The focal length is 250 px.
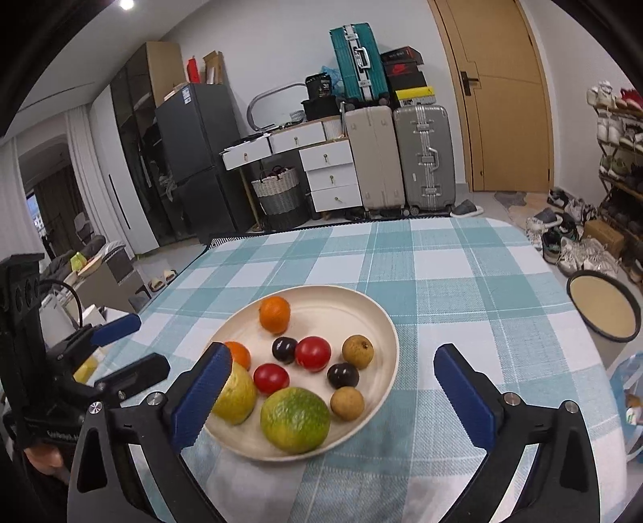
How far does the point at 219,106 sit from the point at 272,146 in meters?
0.86

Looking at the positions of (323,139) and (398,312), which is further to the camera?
(323,139)

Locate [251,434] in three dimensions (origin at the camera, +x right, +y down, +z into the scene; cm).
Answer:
(-7.1, 13.6, 17.5)

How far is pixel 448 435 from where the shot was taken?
0.14 m

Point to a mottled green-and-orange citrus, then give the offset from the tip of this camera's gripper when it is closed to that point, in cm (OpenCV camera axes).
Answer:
(295,418), offset (-2.5, 5.4, 1.0)

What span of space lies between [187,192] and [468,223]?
244.9 centimetres

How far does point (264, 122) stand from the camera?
2304 mm

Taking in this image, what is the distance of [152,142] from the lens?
1907 mm

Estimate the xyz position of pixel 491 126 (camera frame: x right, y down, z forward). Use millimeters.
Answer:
(1830, -1752, 2002)

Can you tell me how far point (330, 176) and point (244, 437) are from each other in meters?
2.13

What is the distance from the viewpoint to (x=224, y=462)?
6.11 inches

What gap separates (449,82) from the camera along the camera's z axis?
188.4 cm

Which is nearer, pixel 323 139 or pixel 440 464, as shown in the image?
pixel 440 464

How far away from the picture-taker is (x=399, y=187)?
2.02 m

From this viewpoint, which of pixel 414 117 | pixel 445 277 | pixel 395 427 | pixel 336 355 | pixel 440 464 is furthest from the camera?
pixel 414 117

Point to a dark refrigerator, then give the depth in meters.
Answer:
[193, 161], 1.846 meters

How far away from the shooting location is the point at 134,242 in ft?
8.47

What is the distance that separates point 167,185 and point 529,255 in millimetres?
3015

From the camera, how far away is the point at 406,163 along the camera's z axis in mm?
1858
